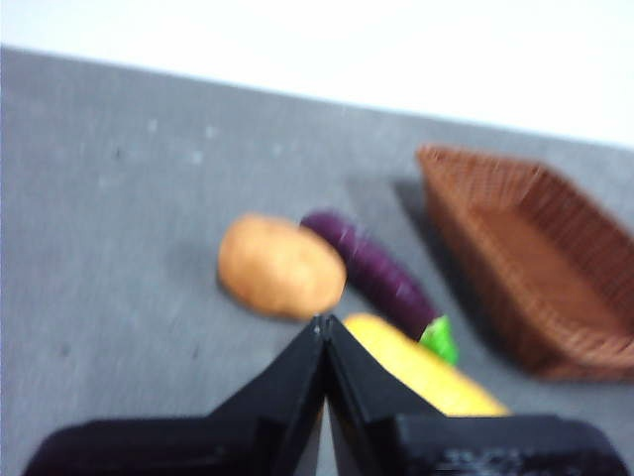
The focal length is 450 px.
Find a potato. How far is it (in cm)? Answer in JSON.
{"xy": [280, 268], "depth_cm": 29.2}
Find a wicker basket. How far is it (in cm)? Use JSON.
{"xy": [547, 260], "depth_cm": 48.3}
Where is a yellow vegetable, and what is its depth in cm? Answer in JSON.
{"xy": [448, 389], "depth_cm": 24.9}
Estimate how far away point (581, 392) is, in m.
0.33
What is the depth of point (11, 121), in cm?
44.8
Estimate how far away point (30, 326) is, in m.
0.26
